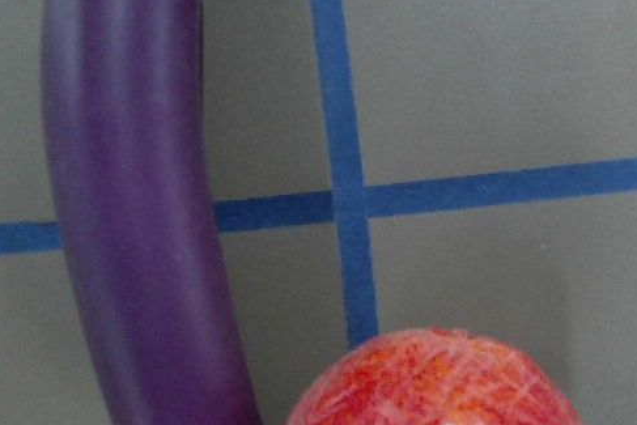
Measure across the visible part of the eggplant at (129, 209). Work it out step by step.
Physical span ≈ 3.9 cm
Opposite edges: (59, 219), (209, 198)
Apparent span = √((209 − 59)² + (219 − 198)²) = 151 px
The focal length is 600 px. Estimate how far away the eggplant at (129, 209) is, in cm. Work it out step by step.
Depth = focal length × physical span ÷ apparent span = 600 × 3.9 ÷ 151 = 15.5 cm
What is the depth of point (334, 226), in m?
0.188
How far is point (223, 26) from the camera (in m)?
0.191
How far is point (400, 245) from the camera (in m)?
0.187
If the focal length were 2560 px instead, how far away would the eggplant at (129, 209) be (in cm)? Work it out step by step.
Depth = focal length × physical span ÷ apparent span = 2560 × 3.9 ÷ 151 = 66.1 cm
